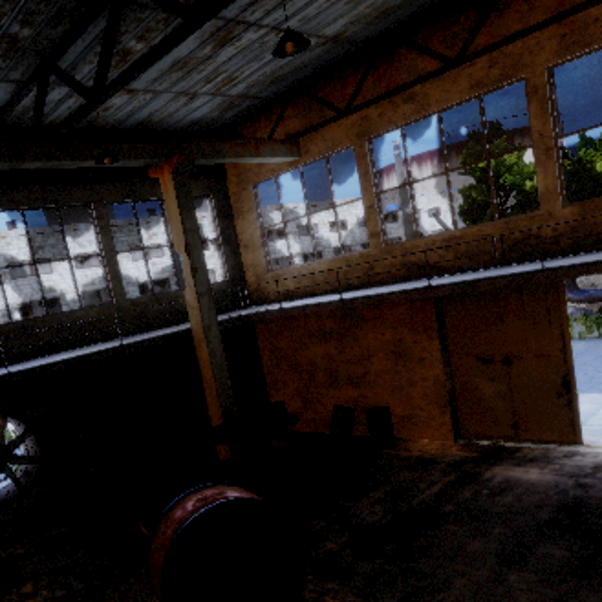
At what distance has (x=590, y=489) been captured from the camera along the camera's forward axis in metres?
10.9

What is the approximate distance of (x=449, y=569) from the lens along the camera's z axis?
874cm

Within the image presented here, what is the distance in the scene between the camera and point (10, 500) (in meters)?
12.3

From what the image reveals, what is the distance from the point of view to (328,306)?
13.5 meters

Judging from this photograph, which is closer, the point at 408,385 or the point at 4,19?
the point at 4,19

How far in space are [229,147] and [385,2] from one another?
4349mm

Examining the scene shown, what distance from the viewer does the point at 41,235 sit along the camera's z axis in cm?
3661

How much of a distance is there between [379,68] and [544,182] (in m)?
4.66

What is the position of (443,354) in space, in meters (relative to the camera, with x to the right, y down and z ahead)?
(3.37, 1.36, 14.69)

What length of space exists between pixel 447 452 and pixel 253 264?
26.4 ft

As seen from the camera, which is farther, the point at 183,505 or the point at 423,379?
the point at 423,379

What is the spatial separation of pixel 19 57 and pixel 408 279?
9595mm

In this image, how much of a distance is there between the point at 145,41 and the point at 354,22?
14.9 ft

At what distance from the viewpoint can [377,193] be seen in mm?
15198

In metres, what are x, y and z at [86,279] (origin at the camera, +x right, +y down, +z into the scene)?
(-14.55, -1.44, 38.58)

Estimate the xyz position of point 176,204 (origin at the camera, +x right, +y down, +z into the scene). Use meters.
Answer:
(-2.83, -2.12, 13.20)

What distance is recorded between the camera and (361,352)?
16136mm

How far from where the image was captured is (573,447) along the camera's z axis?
43.0ft

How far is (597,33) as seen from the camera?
38.7 ft

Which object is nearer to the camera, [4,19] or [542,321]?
[4,19]

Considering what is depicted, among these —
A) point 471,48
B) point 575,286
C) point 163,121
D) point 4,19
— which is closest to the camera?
point 4,19

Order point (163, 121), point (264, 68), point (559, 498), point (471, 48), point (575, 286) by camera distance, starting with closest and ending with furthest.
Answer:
1. point (559, 498)
2. point (471, 48)
3. point (264, 68)
4. point (163, 121)
5. point (575, 286)

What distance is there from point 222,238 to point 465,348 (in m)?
7.85
